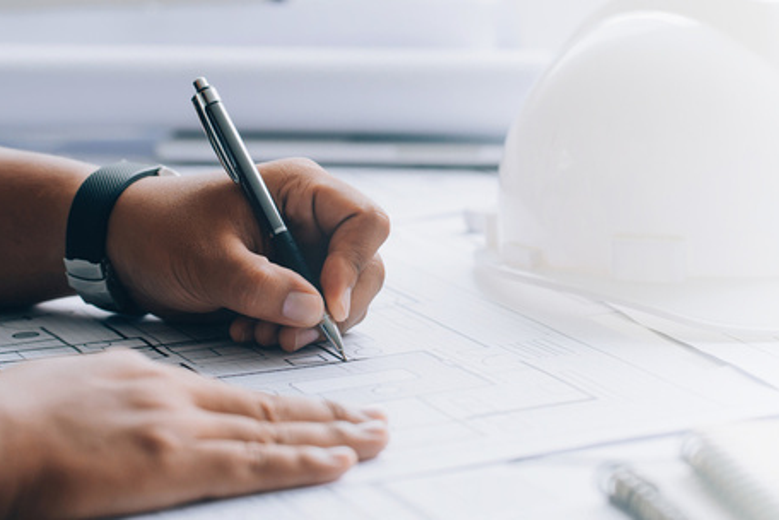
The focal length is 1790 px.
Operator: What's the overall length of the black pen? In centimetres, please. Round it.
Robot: 13 cm.
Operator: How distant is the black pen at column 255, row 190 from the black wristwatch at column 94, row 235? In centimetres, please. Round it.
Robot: 8 cm.
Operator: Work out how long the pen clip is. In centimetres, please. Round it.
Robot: 4 cm.
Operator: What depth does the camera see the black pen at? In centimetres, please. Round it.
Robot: 74 cm.
